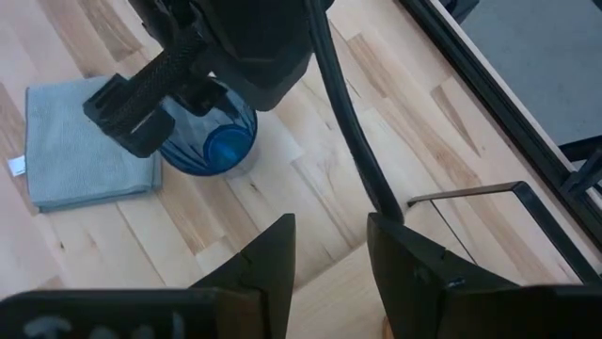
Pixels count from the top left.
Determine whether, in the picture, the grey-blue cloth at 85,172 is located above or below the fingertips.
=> above
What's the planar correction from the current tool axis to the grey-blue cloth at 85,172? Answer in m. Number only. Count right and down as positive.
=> [-0.265, 0.070]
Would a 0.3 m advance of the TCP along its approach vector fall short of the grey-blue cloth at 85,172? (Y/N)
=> N
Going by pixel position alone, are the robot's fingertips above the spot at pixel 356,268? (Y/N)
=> Y
